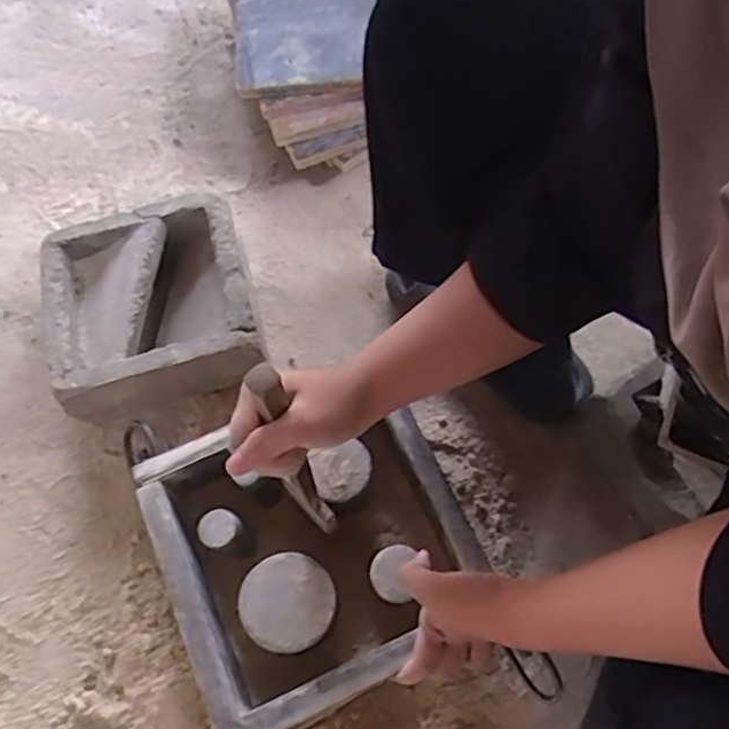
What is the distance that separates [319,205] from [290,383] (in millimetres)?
458

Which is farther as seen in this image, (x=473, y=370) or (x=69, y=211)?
(x=69, y=211)

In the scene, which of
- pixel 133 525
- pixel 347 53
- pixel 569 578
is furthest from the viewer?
pixel 347 53

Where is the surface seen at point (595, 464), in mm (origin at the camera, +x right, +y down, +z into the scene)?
(238, 103, 710)

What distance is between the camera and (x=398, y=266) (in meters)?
0.621

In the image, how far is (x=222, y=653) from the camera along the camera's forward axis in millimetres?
540

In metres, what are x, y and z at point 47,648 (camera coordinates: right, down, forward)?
(-0.295, 0.264, 0.648)

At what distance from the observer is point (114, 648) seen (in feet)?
2.097

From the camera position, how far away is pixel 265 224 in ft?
2.731

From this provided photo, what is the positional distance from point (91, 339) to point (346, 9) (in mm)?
508

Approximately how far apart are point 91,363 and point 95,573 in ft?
0.668

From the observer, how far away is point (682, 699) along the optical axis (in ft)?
1.171

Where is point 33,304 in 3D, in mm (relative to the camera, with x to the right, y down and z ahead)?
(-376, -68, 790)

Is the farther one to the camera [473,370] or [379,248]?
[379,248]

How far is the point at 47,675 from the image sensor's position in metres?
0.639

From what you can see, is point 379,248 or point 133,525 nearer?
point 379,248

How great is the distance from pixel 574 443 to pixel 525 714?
0.262 m

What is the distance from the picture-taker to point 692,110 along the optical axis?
272 mm

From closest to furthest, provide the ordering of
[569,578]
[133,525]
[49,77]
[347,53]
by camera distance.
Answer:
[569,578] < [133,525] < [347,53] < [49,77]

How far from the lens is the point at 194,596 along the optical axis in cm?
54.3

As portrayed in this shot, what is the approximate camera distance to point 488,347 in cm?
45.1

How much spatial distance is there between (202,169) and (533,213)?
1.805ft

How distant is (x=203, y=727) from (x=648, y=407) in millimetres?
487
